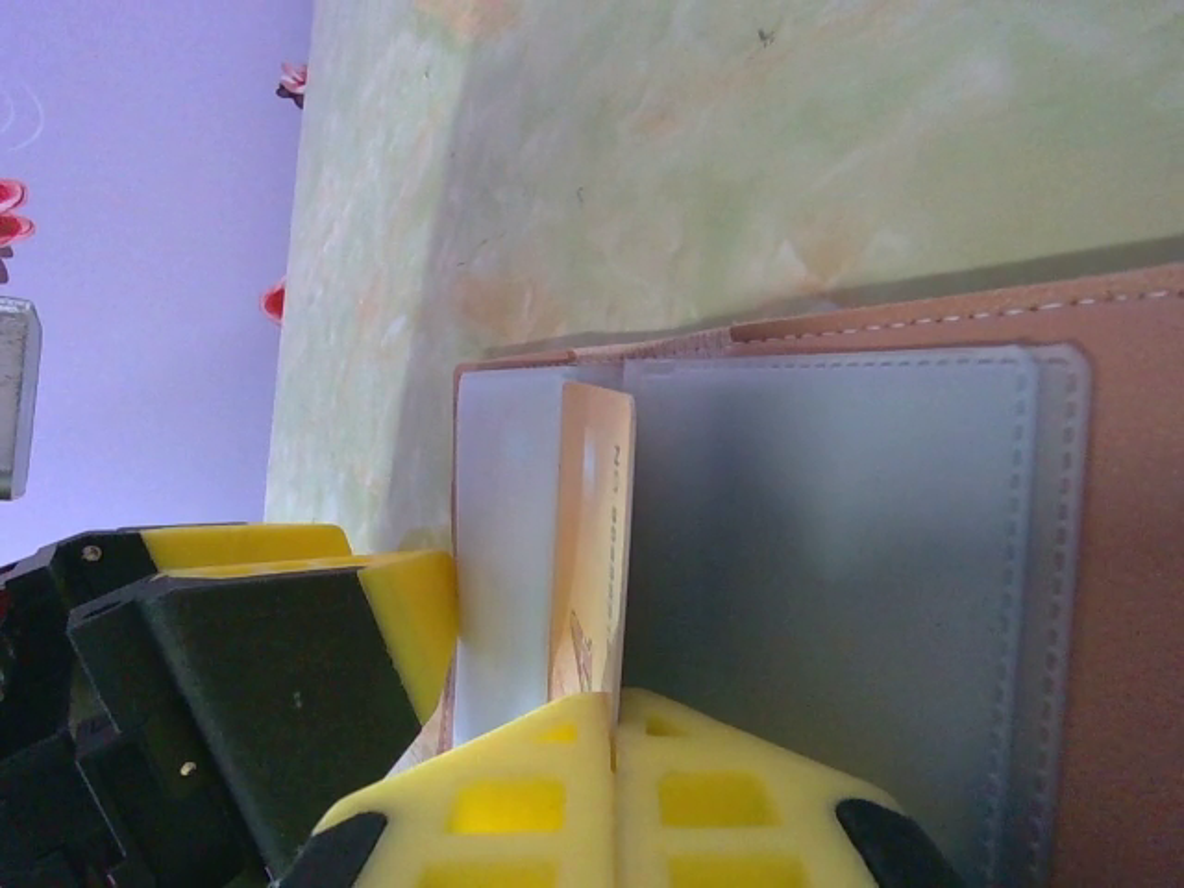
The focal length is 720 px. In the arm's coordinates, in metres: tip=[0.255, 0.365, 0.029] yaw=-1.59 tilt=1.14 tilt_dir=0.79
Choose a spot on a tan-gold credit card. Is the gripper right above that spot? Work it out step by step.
Tan-gold credit card: pixel (596, 535)
Spot straight below the gripper: (701, 717)
Offset right in the picture ≈ 0.003 m
Offset up in the picture ≈ 0.025 m
Picture right, in the arm's axes = (cos(yaw), sin(yaw)) = (cos(-1.59), sin(-1.59)) = (-0.019, -1.000)
Picture up, in the arm's axes = (-sin(yaw), cos(yaw)) = (1.000, -0.019)
Move = offset right × picture right + offset up × picture up = 0.003 × (-0.019, -1.000) + 0.025 × (1.000, -0.019) = (0.025, -0.003) m
New position = tip + move = (0.255, 0.365) + (0.025, -0.003) = (0.280, 0.362) m
Length of the move = √(0.025² + (-0.003)²) = 0.025 m
Lined up (within 0.02 m)? 0.025 ≥ 0.02, so no
